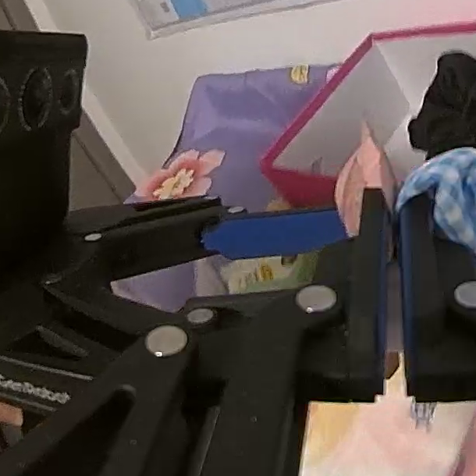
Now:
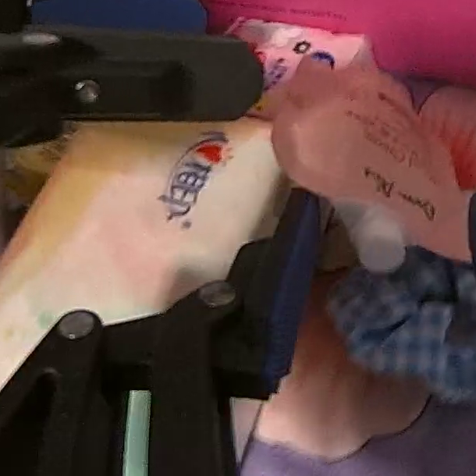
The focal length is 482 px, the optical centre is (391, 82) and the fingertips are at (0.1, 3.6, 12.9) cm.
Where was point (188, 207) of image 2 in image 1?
[428, 419]
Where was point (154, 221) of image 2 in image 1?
[406, 426]
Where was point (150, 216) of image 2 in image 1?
[402, 423]
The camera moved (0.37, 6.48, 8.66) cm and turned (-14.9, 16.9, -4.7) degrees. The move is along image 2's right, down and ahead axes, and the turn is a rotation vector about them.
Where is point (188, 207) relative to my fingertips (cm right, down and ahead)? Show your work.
Same point in image 1: (428, 419)
Lens distortion: too large to triangulate
Estimated depth ≈ 11.6 cm
Right of the camera ≈ -5.4 cm
Down from the camera ≈ 3.3 cm
Offset = (right, down, depth) - fingertips = (-5.4, 3.3, 11.6) - (0.1, 3.6, 12.9) = (-5.5, -0.3, -1.3) cm
Between the fingers? no
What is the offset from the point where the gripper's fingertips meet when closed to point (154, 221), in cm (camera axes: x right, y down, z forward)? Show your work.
Same point in image 1: (406, 426)
Lens distortion: too large to triangulate
Estimated depth ≈ 11.3 cm
Right of the camera ≈ -6.3 cm
Down from the camera ≈ 3.7 cm
Offset = (right, down, depth) - fingertips = (-6.3, 3.7, 11.3) - (0.1, 3.6, 12.9) = (-6.4, 0.1, -1.6) cm
Between the fingers? no
